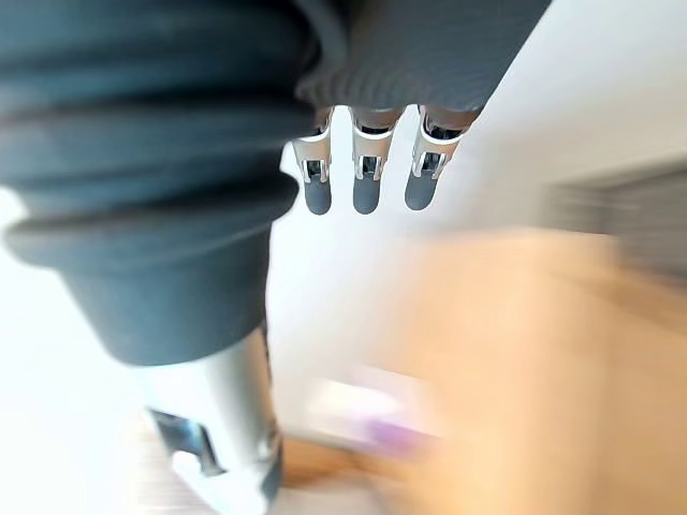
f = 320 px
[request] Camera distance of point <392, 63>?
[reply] 6.7 cm
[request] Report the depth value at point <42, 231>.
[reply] 5.5 cm
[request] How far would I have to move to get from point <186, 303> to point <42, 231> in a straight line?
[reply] 2.6 cm
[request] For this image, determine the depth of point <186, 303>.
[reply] 6.8 cm
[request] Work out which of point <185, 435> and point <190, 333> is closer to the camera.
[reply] point <190, 333>
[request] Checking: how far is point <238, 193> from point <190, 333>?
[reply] 3.4 cm
